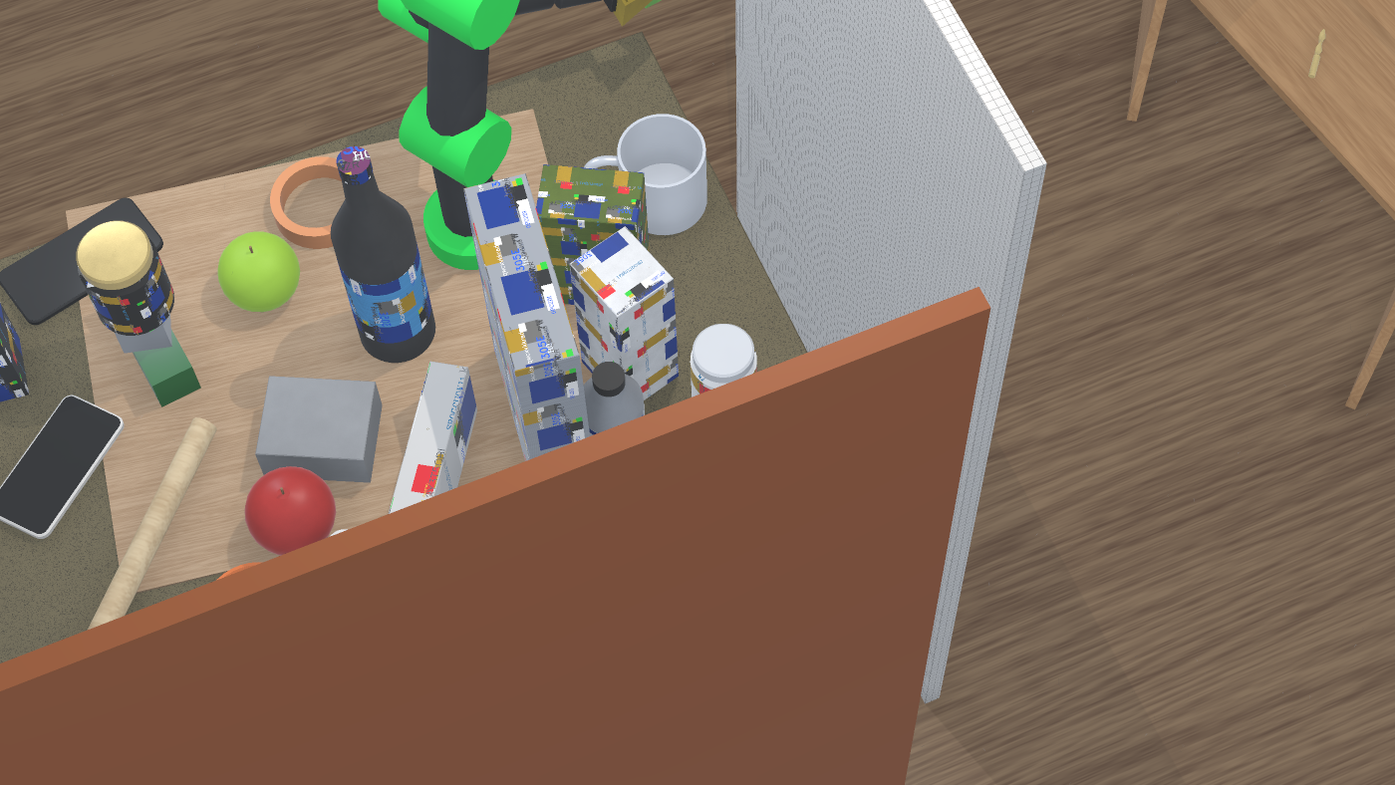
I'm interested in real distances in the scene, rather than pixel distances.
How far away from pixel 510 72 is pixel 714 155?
1.083ft

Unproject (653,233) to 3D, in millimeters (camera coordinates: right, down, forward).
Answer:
(-45, -161, 2401)

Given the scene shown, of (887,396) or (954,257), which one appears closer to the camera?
(887,396)

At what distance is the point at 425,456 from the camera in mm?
2184

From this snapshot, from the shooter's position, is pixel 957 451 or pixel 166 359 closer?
pixel 957 451

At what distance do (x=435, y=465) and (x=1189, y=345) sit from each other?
1357 millimetres

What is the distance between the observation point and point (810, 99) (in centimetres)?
242.3

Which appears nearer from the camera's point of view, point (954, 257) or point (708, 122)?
point (954, 257)

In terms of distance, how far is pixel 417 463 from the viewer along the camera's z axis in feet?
7.153

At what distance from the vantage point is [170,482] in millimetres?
2247

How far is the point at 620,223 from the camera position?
221.6cm

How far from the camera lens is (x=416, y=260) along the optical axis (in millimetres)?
2218

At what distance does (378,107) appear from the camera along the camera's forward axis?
3.392 meters

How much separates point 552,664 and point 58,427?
61.7 cm

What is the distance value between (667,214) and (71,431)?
2.037 feet

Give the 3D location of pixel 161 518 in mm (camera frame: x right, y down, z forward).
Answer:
(-506, 119, 2232)

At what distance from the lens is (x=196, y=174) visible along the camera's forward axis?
10.966ft
